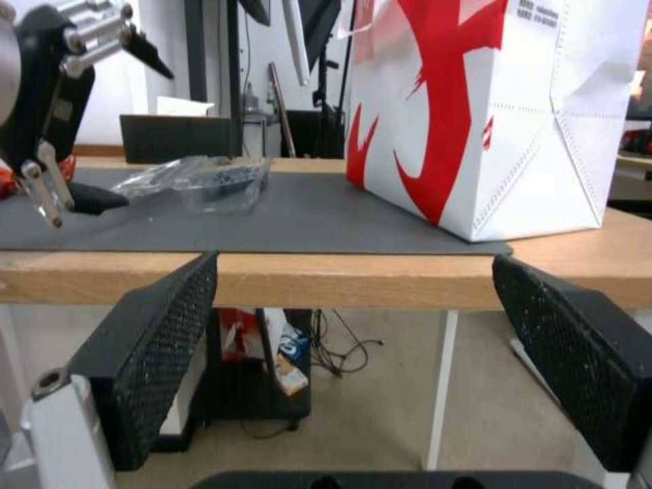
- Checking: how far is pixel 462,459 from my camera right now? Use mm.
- 1169 mm
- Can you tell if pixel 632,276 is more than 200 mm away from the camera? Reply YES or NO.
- YES
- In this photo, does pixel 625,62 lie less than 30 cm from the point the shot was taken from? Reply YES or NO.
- NO
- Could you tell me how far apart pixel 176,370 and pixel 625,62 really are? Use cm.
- 56 cm
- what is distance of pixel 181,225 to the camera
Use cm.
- 38 cm
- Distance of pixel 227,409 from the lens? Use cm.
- 122 cm
